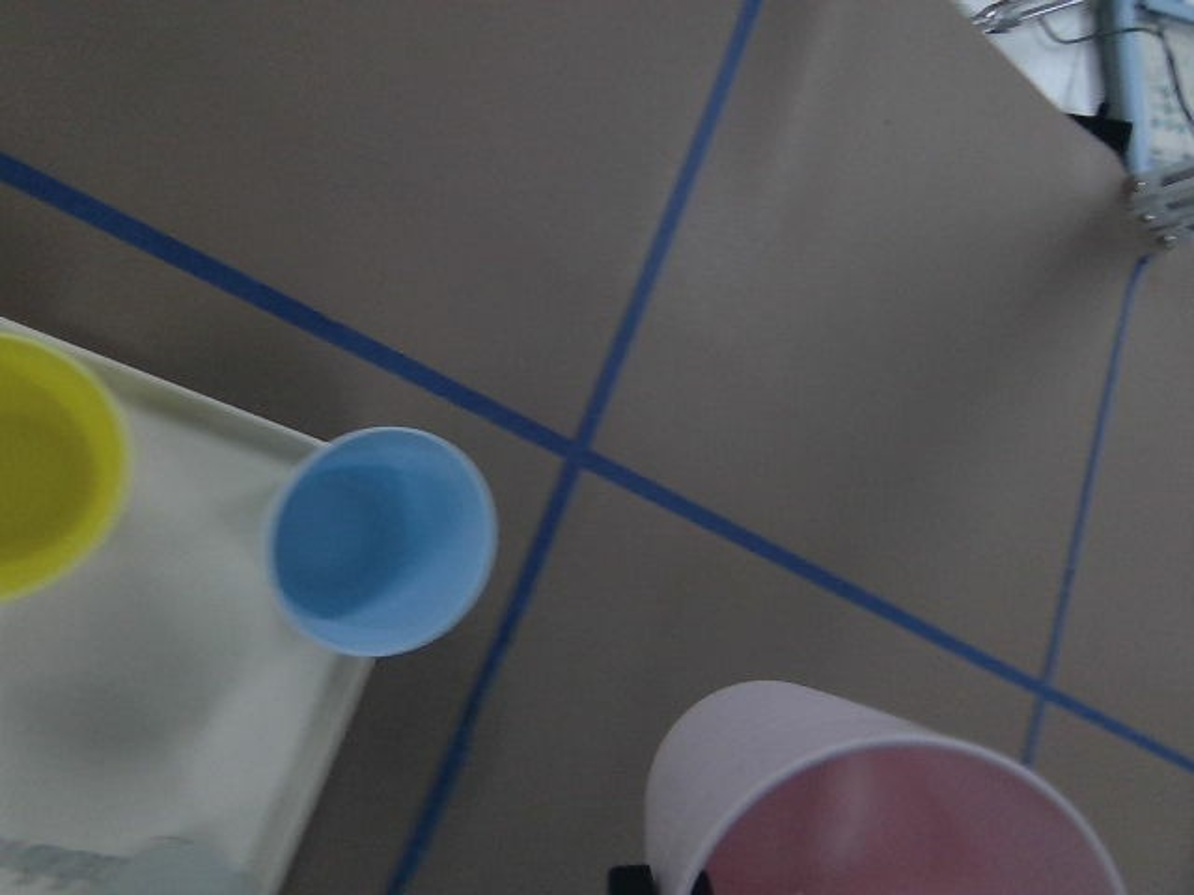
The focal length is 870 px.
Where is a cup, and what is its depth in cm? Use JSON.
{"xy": [383, 523], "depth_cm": 36.8}
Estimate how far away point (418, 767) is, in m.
0.378
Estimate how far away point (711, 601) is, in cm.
46.1
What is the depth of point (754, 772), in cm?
16.7
